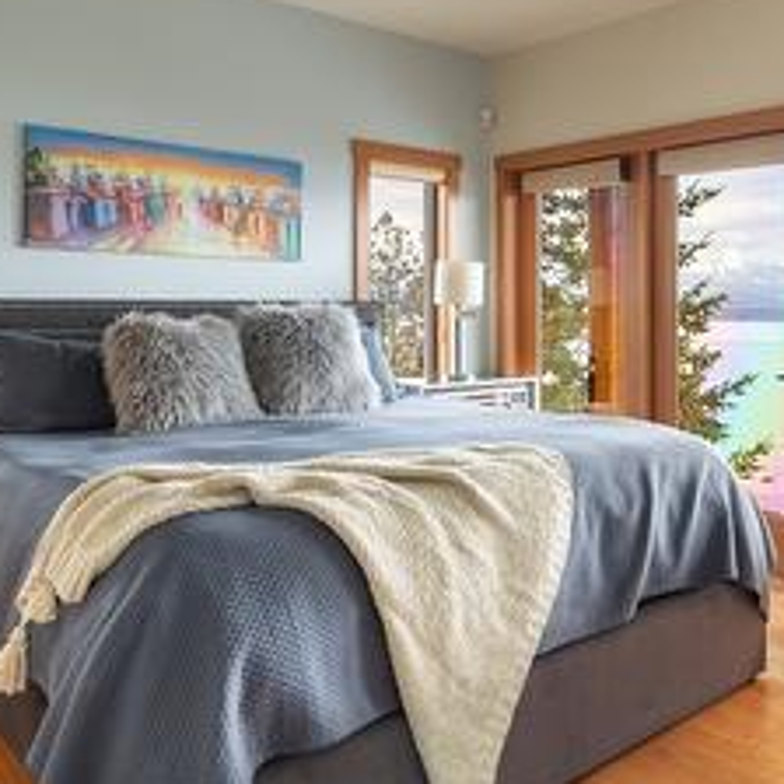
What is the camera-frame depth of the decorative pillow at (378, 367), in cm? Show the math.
Edges: (360, 321), (392, 402)
Actual size parallel to the image plane ≈ 37.6 cm
Apparent size = √((392 - 360)² + (402 - 321)²) = 87 px
Focal length ≈ 890 px
Distance from the camera = focal length · actual size / apparent size = 890 · 37.6 / 87 = 384.6 cm
